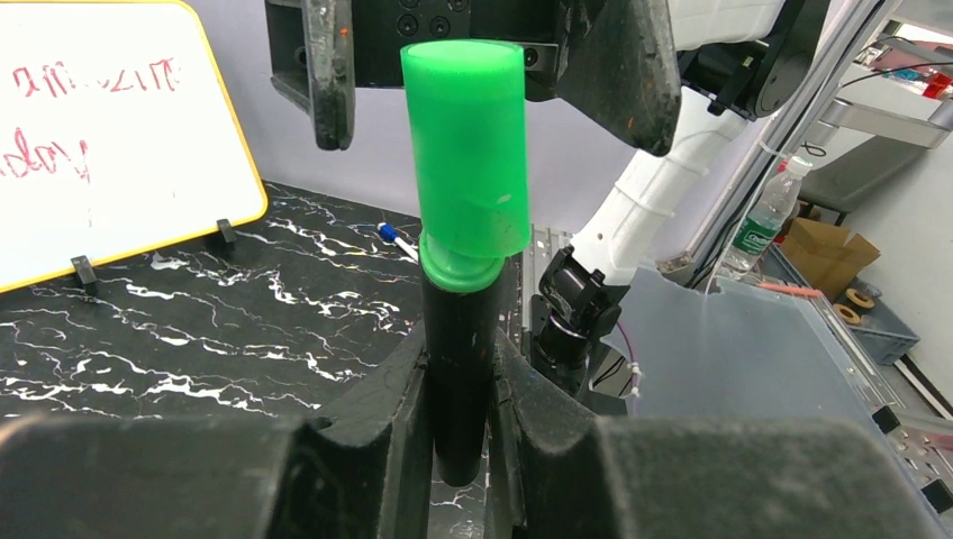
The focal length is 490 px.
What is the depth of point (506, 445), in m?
0.084
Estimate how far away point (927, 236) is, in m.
2.261
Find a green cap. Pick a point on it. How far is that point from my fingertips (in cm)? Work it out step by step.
Where the fingertips would meet: at (459, 332), depth: about 14.9 cm
Green cap: at (461, 73), depth: about 6.6 cm
Ahead = object depth - fingertip depth = 6.6 - 14.9 = -8.3 cm
Right of the fingertips: about 0.2 cm
Down from the fingertips: about -4.5 cm
Distance = sqrt(ahead^2 + right^2 + down^2) = sqrt((-8.3)^2 + 0.2^2 + (-4.5)^2) = 9.4 cm
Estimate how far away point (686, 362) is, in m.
0.667
